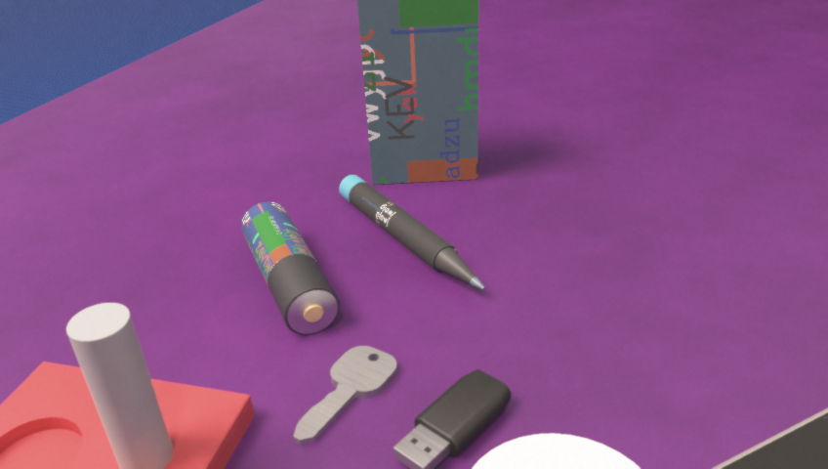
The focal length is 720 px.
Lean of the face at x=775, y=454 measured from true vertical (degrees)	90
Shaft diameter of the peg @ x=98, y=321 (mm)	15
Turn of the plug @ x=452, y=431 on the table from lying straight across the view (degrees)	48
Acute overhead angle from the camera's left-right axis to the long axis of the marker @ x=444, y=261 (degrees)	56
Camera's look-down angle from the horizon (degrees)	32
